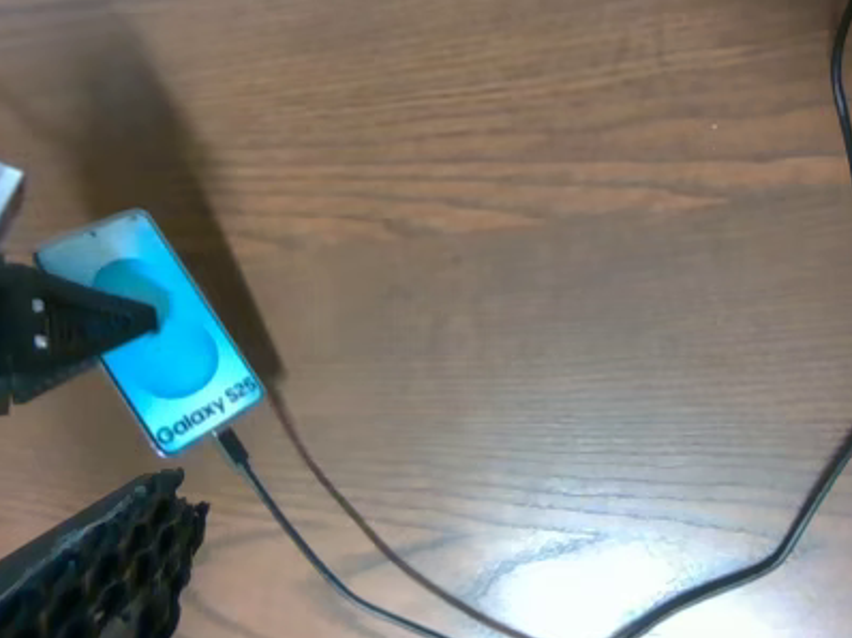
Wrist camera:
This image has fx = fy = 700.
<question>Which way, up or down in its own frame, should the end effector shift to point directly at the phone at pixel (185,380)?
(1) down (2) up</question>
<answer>1</answer>
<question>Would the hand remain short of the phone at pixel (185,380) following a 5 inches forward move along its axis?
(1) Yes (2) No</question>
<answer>1</answer>
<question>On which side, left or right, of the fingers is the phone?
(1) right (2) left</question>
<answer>2</answer>
